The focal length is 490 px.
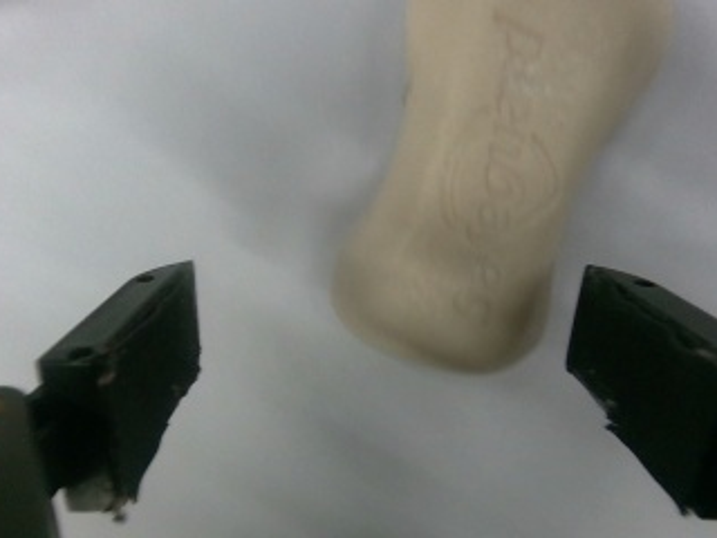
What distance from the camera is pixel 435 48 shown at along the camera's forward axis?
0.10m

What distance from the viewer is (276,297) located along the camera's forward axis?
0.14 meters

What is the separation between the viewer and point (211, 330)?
5.71 inches

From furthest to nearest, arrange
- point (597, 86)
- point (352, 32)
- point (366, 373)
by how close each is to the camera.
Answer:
point (366, 373) > point (352, 32) > point (597, 86)

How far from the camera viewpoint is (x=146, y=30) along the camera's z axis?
0.12m

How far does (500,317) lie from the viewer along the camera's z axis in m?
0.11

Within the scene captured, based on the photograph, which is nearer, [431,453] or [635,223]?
[635,223]

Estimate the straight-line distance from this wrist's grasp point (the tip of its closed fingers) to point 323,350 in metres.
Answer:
0.04

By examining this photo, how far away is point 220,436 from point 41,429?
0.340 feet

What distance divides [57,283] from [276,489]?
9.6 cm

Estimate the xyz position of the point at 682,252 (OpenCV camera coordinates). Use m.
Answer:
(0.084, -0.004, 0.129)

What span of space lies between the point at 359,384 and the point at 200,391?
1.99 inches

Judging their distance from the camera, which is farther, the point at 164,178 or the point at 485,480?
the point at 485,480

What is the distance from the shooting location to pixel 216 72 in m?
0.12

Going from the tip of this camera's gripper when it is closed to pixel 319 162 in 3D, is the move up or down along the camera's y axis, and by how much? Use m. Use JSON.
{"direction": "up", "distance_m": 0.035}

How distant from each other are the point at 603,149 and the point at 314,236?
0.08 m

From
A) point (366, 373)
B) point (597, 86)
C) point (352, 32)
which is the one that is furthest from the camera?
point (366, 373)

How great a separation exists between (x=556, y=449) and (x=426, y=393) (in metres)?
0.04

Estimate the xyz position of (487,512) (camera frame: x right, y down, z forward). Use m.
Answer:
(0.041, 0.078, 0.157)

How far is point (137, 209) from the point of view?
13.6 cm

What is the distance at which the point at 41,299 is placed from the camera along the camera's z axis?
0.479 feet

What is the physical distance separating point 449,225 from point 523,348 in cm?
3.1

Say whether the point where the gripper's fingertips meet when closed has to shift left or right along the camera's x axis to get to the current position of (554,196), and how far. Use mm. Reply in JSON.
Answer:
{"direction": "right", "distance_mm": 36}

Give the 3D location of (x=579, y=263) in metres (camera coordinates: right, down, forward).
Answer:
(0.059, -0.001, 0.132)

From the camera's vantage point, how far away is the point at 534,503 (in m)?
0.15

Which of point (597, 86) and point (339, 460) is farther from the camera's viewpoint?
point (339, 460)

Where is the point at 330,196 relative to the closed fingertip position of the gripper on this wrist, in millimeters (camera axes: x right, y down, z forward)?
(-11, -26, 18)
